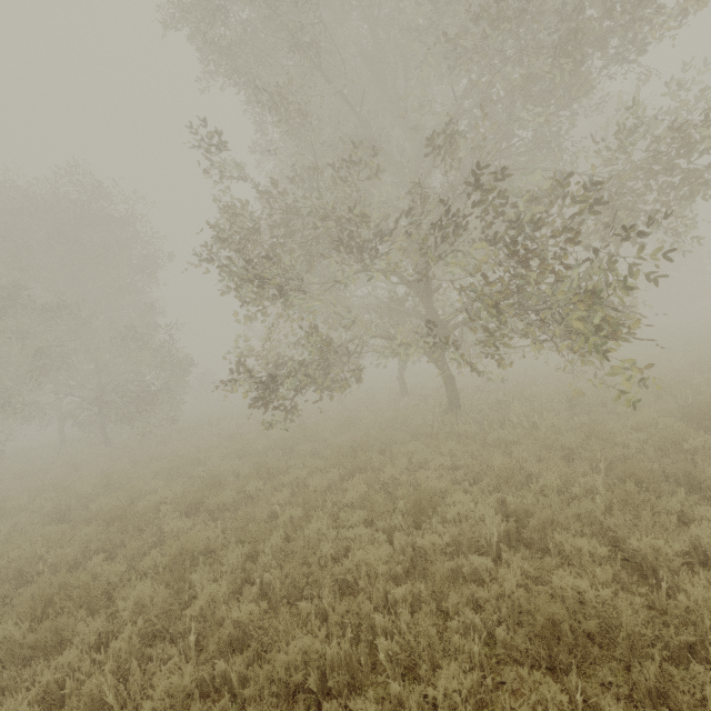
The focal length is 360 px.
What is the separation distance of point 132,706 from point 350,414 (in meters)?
11.4

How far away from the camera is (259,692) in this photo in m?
3.31

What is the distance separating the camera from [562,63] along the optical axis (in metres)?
7.07

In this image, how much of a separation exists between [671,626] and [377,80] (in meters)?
14.7

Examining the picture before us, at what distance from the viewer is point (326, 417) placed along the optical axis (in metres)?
16.1

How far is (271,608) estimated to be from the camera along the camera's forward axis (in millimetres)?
4973

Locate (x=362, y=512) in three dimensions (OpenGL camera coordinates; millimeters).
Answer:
(124, -2700, -6105)

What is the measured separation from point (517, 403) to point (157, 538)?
10.3 m

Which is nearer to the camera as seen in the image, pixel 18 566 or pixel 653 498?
pixel 653 498

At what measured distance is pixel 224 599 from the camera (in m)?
4.90

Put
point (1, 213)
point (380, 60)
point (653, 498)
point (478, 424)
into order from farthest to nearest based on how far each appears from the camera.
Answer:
point (1, 213), point (380, 60), point (478, 424), point (653, 498)

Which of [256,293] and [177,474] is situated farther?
[177,474]

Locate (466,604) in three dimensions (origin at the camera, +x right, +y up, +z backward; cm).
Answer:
(134, -302, -431)

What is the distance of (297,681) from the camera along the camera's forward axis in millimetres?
3342

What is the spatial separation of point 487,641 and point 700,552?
2899mm

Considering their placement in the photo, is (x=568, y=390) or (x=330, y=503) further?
(x=568, y=390)

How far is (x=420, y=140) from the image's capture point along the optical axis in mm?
11695

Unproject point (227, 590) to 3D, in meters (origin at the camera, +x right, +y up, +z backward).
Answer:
(-1.72, -3.15, -4.76)

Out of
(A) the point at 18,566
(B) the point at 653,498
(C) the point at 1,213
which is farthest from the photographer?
(C) the point at 1,213

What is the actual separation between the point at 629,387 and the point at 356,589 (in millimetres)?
5173

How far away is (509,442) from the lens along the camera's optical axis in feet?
27.9

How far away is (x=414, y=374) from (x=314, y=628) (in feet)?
71.9

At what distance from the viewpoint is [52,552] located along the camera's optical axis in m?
6.97
